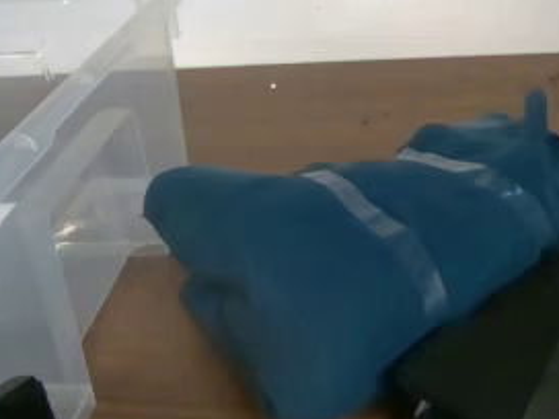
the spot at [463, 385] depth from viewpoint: 229 mm
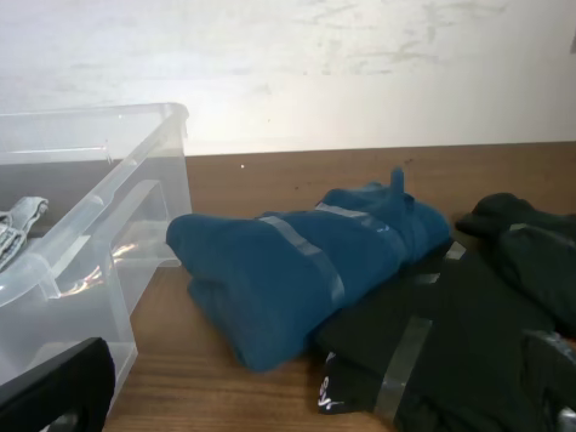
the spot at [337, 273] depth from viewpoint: 269 mm
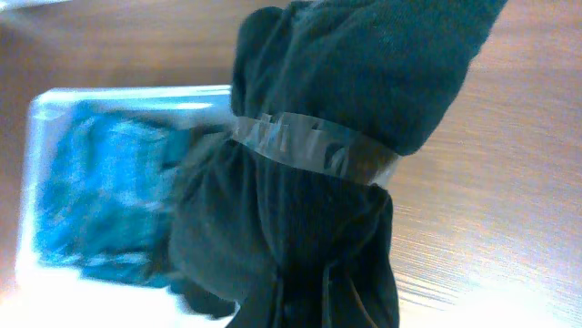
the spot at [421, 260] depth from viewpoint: 338 mm
